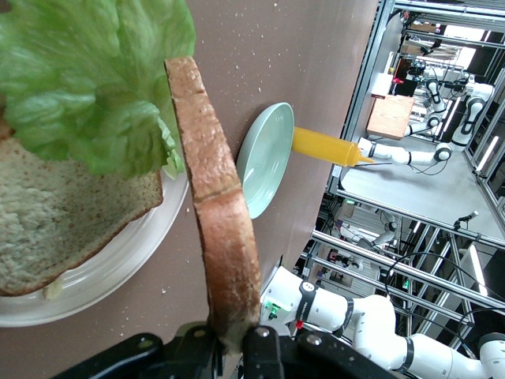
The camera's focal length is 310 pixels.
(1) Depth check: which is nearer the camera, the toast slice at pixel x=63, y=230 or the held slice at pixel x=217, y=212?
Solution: That's the held slice.
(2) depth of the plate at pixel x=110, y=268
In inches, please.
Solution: 9.9 in from the camera.
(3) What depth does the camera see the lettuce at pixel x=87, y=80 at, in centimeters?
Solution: I'd say 14.2 cm.
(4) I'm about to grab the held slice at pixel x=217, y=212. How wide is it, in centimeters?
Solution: 1.6 cm or so.
